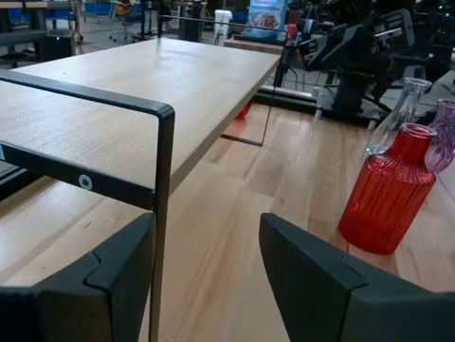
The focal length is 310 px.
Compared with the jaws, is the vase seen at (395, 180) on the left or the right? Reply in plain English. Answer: To line up with the vase seen at (395, 180), the gripper must shift right.
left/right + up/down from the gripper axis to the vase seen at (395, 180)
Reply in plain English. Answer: To line the gripper up with the vase seen at (395, 180) in its own frame, it should move 183mm right and 46mm down.
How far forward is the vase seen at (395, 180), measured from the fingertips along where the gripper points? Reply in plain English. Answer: The vase seen at (395, 180) lies ahead of the gripper tips, along the gripper axis, by 164mm.
